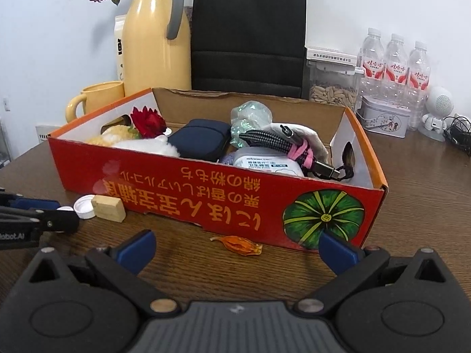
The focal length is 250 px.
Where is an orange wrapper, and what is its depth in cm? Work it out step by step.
Pixel: (239, 244)
Opposite edges: (214, 236), (261, 253)
Apparent size = sqrt((261 - 214)^2 + (253 - 236)^2) = 50 px
Actual size ≈ 4.0 cm
Depth = focal length * actual size / apparent size = 250 * 4.0 / 50 = 20.0 cm
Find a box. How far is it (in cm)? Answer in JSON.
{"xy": [203, 185], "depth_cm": 18.2}
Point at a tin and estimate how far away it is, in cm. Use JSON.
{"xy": [384, 118], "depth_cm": 44.1}
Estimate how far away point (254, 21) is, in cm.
45.0
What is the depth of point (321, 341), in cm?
4.3
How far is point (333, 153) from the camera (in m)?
0.337
